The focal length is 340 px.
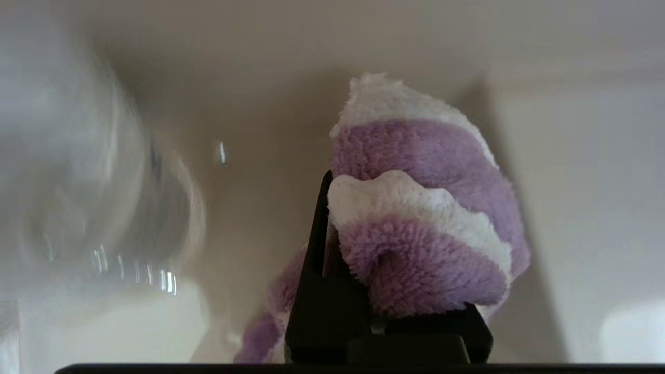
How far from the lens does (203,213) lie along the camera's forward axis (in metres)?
0.198

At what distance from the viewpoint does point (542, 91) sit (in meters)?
0.197

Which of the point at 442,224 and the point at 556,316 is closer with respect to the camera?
the point at 442,224

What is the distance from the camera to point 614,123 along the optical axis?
20.0cm

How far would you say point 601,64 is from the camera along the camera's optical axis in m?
0.201

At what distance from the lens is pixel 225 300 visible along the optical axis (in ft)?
0.620

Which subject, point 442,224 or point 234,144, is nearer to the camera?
point 442,224

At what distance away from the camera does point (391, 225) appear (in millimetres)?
84

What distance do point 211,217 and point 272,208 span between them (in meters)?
0.036

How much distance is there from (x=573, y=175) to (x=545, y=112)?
0.039 metres

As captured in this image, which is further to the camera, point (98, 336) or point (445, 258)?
point (98, 336)

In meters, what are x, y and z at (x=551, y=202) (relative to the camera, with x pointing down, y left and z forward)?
(0.006, -0.117, 0.179)

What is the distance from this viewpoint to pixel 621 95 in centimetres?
20.7

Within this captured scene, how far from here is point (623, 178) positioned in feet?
0.628

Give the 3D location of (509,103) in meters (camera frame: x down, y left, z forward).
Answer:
(-0.050, -0.101, 0.191)

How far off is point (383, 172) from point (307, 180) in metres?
0.120

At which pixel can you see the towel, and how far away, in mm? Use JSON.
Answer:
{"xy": [415, 228], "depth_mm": 82}

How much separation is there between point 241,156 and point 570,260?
7.48 inches
